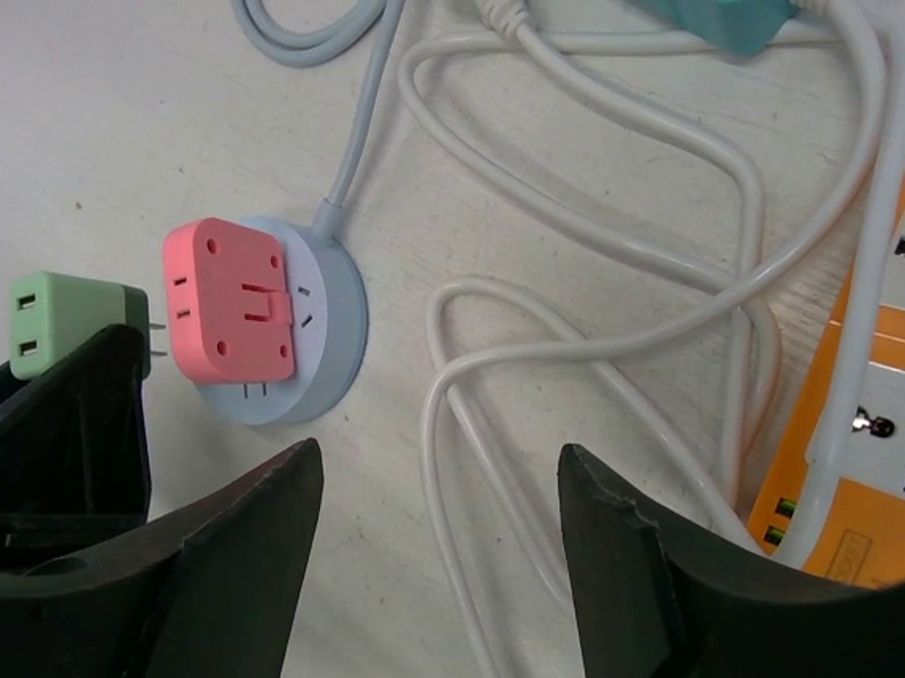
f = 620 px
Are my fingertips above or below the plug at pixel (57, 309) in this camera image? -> below
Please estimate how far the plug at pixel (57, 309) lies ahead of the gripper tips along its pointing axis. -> 8.8 centimeters
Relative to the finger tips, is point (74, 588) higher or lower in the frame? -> lower
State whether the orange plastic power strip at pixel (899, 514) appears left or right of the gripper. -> right
